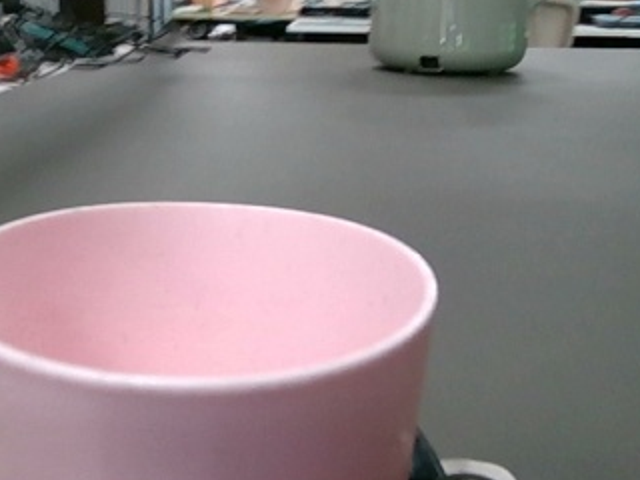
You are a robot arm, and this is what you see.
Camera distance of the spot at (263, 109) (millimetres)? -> 827 millimetres.
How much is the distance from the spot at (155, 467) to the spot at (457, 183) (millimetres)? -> 466 millimetres.
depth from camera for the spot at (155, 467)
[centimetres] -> 8 centimetres.
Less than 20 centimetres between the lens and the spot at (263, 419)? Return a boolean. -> True
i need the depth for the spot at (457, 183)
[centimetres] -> 53 centimetres.
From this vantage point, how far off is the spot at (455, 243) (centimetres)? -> 41 centimetres.
